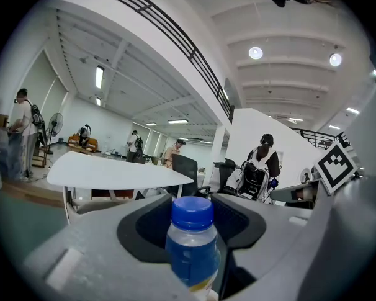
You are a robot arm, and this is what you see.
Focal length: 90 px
Of the point at (249,181) and the point at (227,87), the one farther from the camera is the point at (227,87).
The estimated depth of the point at (200,112) from the camera is 3.3 m.
The distance between the camera and the point at (175,93) comes out to 2.5 m.
The depth of the point at (192,101) is 2.3 m.
